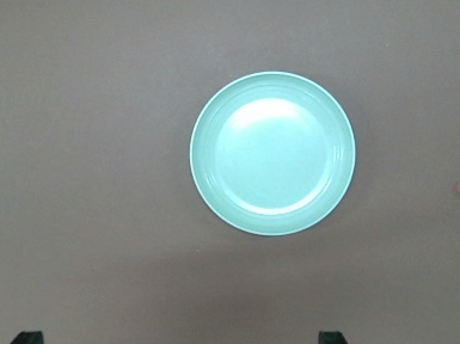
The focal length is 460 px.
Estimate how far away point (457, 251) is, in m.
0.568
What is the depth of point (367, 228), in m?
0.574
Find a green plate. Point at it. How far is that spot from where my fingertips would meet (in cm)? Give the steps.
Where the fingertips would meet: at (182, 341), depth ≈ 16.4 cm
Green plate: at (273, 153), depth ≈ 57.0 cm
Ahead = object depth - fingertip depth = 57.0 - 16.4 = 40.6 cm
Right of the fingertips ≈ 8.6 cm
Down from the fingertips ≈ -7.8 cm
Straight-line distance = √(ahead² + right² + down²) = √(40.6² + 8.6² + (-7.8)²) = 42.2 cm
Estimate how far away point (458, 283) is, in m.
0.570
